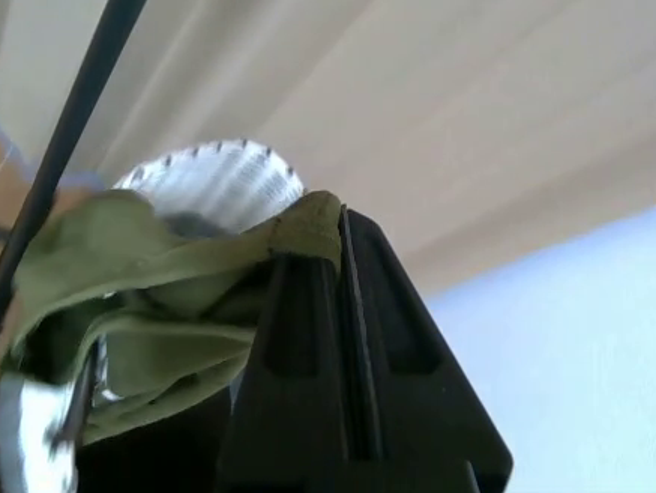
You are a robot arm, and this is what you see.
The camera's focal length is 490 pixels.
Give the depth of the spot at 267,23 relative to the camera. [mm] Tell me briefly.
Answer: In camera coordinates, the spot at 267,23 has a depth of 599mm.
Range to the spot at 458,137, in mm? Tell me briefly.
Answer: The range from the camera to the spot at 458,137 is 714mm.
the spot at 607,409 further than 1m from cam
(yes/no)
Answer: No
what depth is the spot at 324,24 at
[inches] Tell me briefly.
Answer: Relative to the camera, the spot at 324,24 sits at a depth of 23.5in.
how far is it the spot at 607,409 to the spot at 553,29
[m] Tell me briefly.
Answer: The spot at 607,409 and the spot at 553,29 are 0.520m apart.
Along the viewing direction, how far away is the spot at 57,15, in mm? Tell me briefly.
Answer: Relative to the camera, the spot at 57,15 sits at a depth of 612mm.
